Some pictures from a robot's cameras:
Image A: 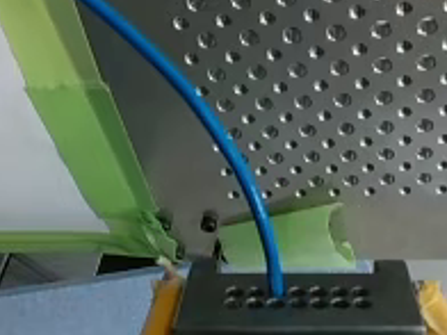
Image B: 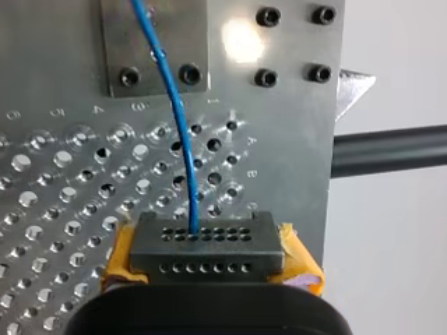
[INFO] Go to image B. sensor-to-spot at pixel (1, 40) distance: 19 centimetres.
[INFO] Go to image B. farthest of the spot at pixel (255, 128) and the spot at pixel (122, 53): The spot at pixel (255, 128).
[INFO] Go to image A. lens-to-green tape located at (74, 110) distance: 37 centimetres.
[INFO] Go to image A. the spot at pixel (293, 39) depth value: 32 centimetres.
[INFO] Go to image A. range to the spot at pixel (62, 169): 41 centimetres.
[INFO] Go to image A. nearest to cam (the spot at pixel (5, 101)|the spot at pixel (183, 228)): The spot at pixel (5, 101).
